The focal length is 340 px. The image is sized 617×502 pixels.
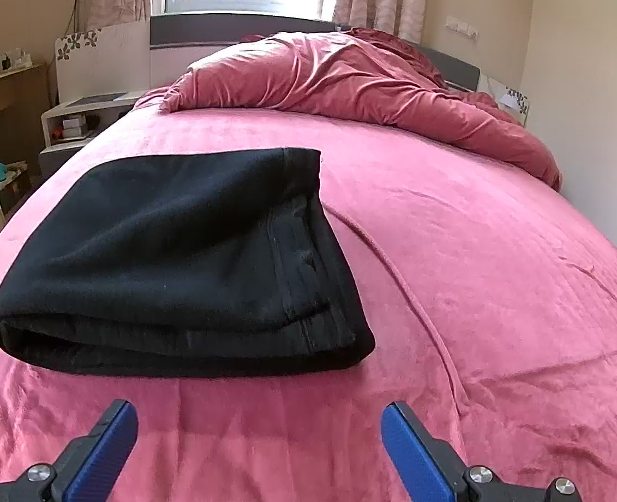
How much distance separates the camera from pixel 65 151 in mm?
1227

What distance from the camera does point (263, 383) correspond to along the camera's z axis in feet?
0.78

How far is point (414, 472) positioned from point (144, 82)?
1872mm

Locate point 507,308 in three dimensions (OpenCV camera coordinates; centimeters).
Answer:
(25.1, 5.9, 36.5)

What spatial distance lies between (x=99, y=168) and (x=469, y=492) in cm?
39.4

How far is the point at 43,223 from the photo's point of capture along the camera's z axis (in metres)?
0.23

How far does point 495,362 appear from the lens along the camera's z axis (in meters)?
0.29

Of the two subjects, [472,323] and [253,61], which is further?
[253,61]

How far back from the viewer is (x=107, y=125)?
1440 mm

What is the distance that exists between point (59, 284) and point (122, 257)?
5.3 centimetres

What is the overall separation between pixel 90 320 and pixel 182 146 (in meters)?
0.54

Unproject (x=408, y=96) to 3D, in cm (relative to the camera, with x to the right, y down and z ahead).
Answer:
(35.5, -53.8, 104.7)

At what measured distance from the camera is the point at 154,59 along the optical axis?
1.39 meters

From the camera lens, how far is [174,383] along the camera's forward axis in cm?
22.4

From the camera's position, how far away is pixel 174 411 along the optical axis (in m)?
0.21

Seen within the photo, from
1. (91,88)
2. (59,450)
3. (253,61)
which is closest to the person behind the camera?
(59,450)

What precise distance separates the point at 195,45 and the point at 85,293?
5.476 ft

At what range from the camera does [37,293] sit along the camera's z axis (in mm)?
166

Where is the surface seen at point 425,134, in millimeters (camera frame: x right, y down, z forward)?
(416, -416, 1084)

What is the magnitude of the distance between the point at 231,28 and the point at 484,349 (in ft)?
5.61

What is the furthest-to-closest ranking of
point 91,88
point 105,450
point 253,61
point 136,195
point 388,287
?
point 91,88 → point 253,61 → point 388,287 → point 136,195 → point 105,450

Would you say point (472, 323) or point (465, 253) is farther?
point (465, 253)

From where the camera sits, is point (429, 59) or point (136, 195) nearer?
point (136, 195)
